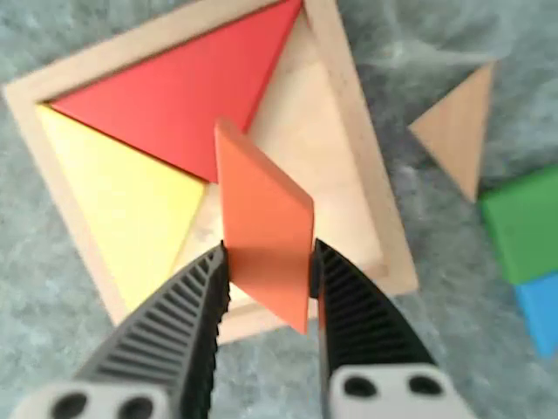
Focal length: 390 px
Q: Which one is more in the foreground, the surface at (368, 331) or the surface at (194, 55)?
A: the surface at (368, 331)
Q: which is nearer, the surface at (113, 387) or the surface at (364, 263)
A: the surface at (113, 387)
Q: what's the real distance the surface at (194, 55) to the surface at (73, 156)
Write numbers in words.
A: six centimetres
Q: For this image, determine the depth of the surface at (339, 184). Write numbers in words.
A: fifteen centimetres
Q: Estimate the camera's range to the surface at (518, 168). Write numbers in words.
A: fourteen centimetres
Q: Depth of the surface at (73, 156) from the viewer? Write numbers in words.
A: fifteen centimetres
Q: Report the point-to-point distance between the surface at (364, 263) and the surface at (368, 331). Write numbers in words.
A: seven centimetres
